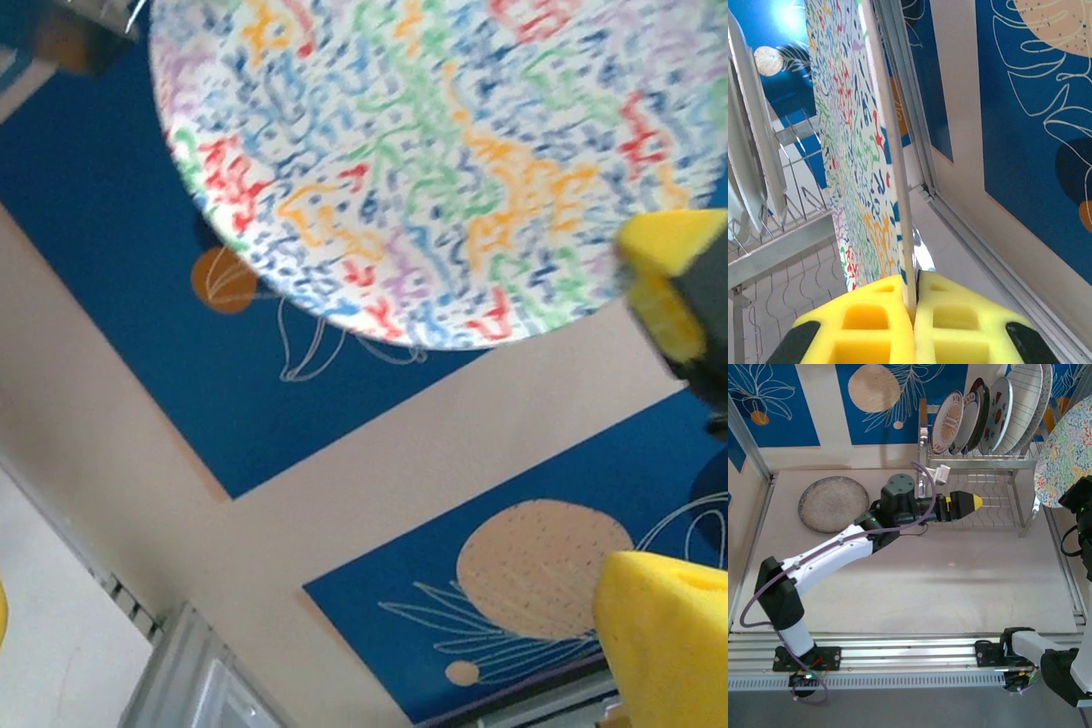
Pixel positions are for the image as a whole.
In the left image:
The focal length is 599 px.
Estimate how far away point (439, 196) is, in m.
0.255
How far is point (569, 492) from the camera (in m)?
0.576
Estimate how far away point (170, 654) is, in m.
0.604
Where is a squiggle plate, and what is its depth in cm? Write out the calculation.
Pixel: (452, 151)
Opposite edges: (181, 175), (721, 175)
Apparent span = 721 - 181 = 540 px
Actual span ≈ 22.9 cm
Depth = focal length * actual span / apparent span = 599 * 22.9 / 540 = 25.4 cm
